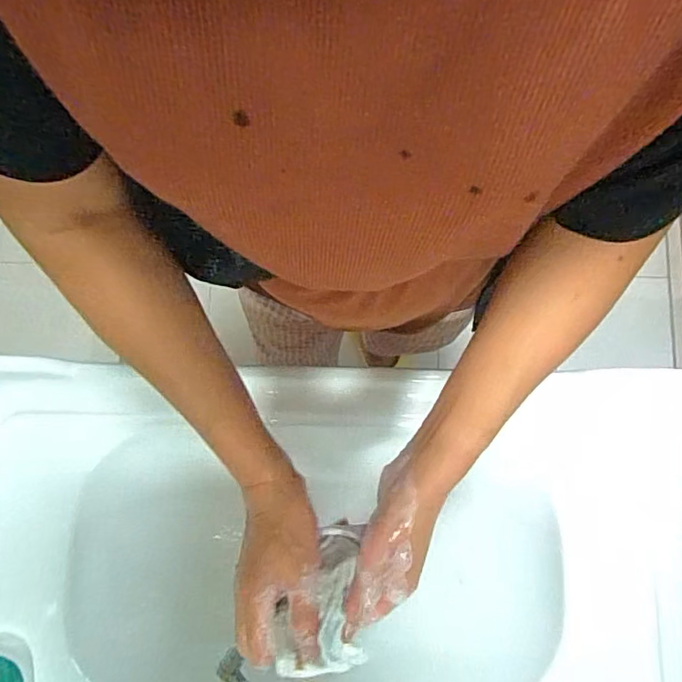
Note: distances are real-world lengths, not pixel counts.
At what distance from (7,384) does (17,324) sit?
39.77 inches

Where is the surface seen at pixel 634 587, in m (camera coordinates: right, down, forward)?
(0.312, 0.265, 0.544)

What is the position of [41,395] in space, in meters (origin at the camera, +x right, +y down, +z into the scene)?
(-0.328, 0.065, 0.615)

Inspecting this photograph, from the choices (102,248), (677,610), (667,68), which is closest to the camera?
(667,68)

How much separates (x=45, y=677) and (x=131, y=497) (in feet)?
0.63

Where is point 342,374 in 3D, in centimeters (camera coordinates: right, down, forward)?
(0.3, 4.0, 58.2)

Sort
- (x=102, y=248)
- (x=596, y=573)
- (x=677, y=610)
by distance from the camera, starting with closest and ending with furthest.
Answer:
(x=102, y=248), (x=677, y=610), (x=596, y=573)

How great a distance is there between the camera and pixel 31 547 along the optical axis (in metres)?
0.59

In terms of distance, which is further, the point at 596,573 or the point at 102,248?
the point at 596,573

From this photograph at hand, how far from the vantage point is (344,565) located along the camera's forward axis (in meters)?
0.38

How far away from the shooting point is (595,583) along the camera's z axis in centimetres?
57.0

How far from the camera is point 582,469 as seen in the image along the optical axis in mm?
581

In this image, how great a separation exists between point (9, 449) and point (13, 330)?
1016mm

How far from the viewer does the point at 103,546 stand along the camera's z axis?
60.0cm

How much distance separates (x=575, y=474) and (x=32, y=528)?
1.961ft

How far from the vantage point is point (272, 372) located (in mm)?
577

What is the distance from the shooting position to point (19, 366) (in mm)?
604

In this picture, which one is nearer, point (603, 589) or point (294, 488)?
point (294, 488)

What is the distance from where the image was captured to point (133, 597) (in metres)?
0.60

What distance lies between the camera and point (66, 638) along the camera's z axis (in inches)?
21.63

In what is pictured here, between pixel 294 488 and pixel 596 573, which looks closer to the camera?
pixel 294 488

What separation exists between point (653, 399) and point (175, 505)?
549 millimetres

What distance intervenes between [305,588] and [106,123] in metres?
0.30
